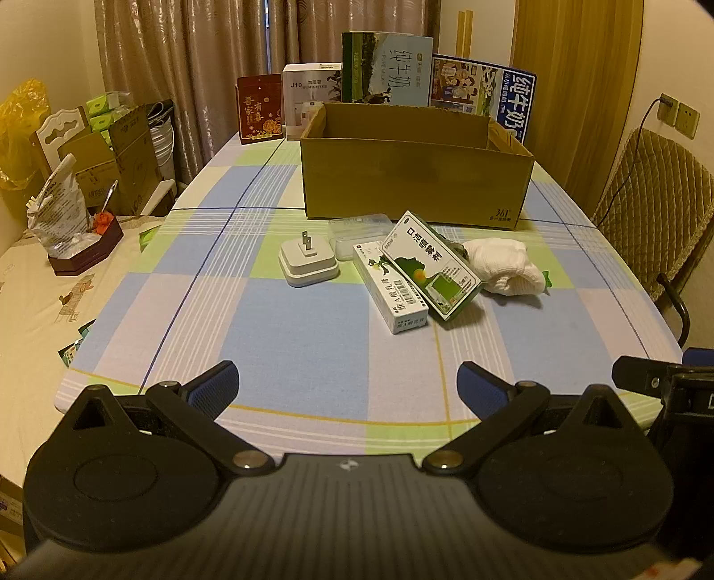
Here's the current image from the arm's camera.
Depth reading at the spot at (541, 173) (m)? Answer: about 0.682 metres
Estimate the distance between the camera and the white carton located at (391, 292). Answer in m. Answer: about 0.348 metres
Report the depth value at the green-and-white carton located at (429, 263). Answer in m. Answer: about 0.342 metres
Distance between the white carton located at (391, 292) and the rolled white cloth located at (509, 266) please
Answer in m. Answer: about 0.140 metres
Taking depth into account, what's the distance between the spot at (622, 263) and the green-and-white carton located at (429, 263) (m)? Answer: about 0.407 metres
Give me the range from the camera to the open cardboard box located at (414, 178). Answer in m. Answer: about 0.444 metres
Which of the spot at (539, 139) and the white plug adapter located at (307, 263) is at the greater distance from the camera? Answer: the spot at (539, 139)
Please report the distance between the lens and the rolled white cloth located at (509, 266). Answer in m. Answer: about 0.345 metres
